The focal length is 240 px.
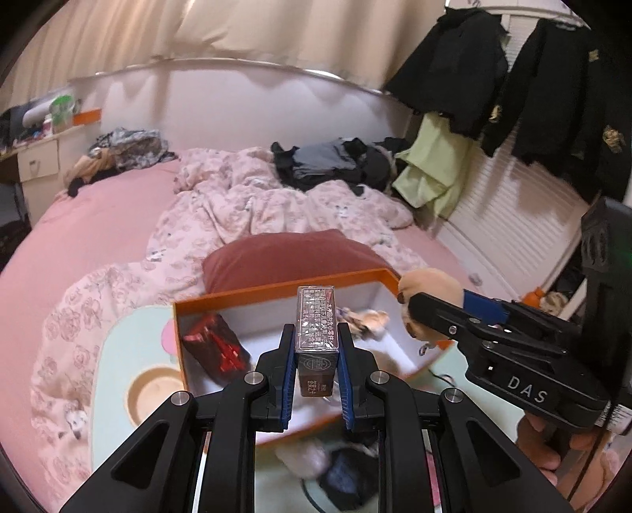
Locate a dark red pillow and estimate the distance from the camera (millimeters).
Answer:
(284,257), 338 millimeters

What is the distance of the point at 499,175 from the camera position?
73.1 centimetres

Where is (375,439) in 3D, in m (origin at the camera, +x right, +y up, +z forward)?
(0.043, -0.123, 0.139)

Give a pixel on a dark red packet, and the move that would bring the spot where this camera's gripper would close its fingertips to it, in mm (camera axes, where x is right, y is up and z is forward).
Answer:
[215, 347], offset (-79, -28, 44)

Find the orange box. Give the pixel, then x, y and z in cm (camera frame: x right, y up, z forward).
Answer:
(276, 293), at (-3.7, -2.3, 22.4)

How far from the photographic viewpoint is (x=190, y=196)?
0.741 m

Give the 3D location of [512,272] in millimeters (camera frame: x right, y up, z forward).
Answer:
(758, -13, 709)

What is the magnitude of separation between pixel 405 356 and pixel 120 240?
0.715 m

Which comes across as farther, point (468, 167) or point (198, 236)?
point (468, 167)

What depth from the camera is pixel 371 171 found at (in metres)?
1.092

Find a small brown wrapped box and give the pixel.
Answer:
(316, 336)

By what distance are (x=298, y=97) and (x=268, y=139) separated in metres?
0.285

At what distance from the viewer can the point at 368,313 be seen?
29.1 centimetres

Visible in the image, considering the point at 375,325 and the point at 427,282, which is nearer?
the point at 427,282

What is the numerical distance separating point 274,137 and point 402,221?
79.4cm

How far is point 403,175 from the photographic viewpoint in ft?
3.584

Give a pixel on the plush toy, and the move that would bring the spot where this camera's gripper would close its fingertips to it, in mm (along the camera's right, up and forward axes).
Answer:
(428, 284), offset (75, 24, 19)

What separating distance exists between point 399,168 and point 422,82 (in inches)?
19.06

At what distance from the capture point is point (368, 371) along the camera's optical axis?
0.268ft

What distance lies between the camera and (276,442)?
4.77 inches

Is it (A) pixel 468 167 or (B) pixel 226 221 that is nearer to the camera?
(B) pixel 226 221

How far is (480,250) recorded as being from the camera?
86.1 centimetres
